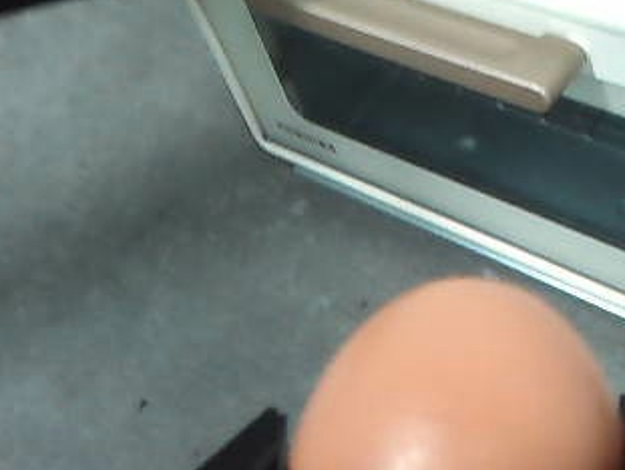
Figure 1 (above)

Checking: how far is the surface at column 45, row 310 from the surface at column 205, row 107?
Approximately 6.4 inches
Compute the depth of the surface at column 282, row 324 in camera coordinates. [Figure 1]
Approximately 19.4 inches
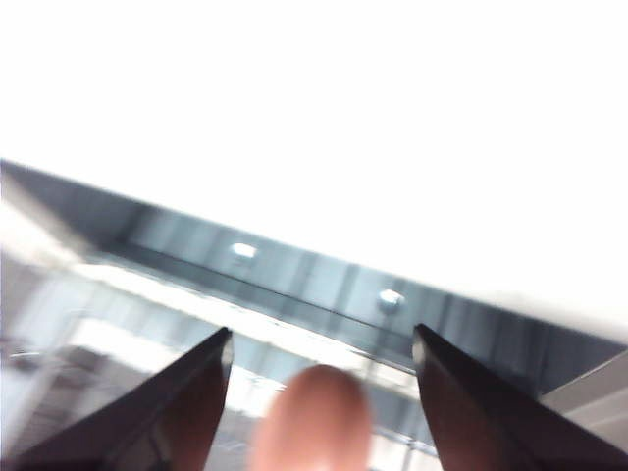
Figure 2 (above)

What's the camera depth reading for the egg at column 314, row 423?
Approximately 6.3 inches
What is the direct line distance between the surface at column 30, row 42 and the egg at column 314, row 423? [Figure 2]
Approximately 5.6 inches
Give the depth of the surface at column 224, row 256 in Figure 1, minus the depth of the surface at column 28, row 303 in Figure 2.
8.7 inches
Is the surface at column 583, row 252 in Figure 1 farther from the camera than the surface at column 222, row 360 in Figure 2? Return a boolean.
True
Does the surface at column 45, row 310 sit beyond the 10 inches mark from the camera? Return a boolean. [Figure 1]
True
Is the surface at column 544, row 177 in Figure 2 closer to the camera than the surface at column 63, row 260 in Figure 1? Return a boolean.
True
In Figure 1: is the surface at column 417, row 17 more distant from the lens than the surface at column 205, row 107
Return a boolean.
False
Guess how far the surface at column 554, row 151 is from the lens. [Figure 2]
Approximately 3.1 inches
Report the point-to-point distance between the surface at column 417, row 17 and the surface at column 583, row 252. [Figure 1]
Approximately 5.8 inches
